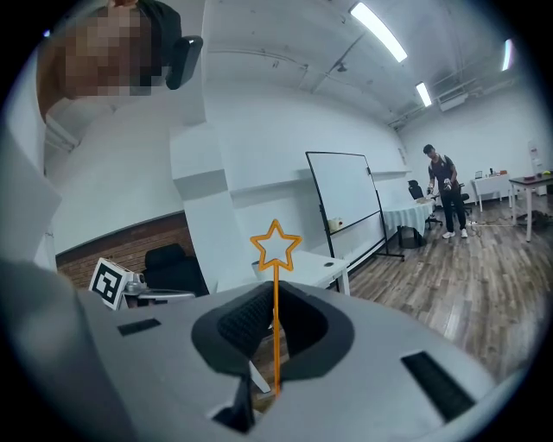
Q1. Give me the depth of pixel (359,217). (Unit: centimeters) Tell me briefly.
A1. In camera coordinates, pixel (359,217) has a depth of 144.8 centimeters.

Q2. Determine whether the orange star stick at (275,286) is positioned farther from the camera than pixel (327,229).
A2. Nope

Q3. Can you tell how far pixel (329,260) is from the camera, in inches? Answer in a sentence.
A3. From where the picture was taken, pixel (329,260) is about 32.9 inches away.

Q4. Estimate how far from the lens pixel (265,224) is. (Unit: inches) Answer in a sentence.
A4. From where the picture was taken, pixel (265,224) is about 53.5 inches away.

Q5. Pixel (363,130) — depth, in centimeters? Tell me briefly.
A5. The camera sees pixel (363,130) at a depth of 210.9 centimeters.

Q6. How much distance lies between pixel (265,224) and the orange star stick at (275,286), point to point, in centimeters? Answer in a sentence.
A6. In the real scene, pixel (265,224) and the orange star stick at (275,286) are separated by 126.2 centimeters, point to point.

